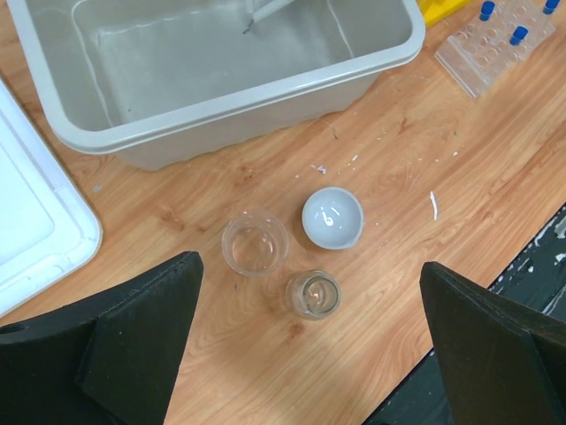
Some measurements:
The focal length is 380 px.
Operator: Sharing only one half of the picture, left or right, which half would mostly leave out the white plastic tray at pixel (18, 204)?
Robot: Right
Operator: Would someone who claims the blue-capped tubes at pixel (519, 35) lies right of the image centre be mistaken?
Robot: No
